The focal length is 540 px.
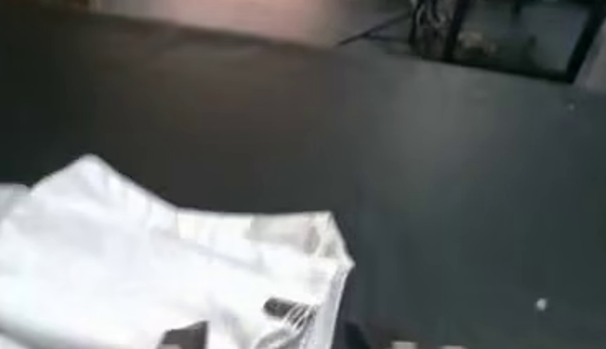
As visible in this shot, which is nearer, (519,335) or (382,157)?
(519,335)

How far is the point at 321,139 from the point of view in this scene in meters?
0.457

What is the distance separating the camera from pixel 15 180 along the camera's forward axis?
14.80 inches

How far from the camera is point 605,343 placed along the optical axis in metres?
0.318

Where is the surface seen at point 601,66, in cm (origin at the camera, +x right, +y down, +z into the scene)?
(81.5, -29.2, 158.2)

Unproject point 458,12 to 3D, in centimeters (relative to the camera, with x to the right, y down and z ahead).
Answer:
(58.1, -60.9, 215.1)

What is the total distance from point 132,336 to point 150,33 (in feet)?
1.318

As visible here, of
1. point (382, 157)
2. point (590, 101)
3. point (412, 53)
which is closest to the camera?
point (382, 157)

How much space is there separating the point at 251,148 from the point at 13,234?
0.190 metres

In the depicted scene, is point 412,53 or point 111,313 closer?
point 111,313

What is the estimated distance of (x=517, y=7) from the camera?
3.210 m

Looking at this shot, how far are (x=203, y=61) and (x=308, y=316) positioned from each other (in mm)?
330

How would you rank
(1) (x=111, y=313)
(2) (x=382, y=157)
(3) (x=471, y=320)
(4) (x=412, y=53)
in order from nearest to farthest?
(1) (x=111, y=313), (3) (x=471, y=320), (2) (x=382, y=157), (4) (x=412, y=53)

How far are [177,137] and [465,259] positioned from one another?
9.40 inches

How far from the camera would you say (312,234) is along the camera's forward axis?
1.180 feet

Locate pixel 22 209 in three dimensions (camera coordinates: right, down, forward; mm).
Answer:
(-179, 22, 328)

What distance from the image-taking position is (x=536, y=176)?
1.454ft

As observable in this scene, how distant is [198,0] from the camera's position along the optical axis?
2.956 metres

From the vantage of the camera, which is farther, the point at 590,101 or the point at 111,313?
the point at 590,101

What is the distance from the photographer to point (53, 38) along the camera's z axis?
562 millimetres

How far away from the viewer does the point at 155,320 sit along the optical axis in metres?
0.281

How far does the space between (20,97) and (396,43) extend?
2324mm

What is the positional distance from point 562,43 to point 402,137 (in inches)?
107.50
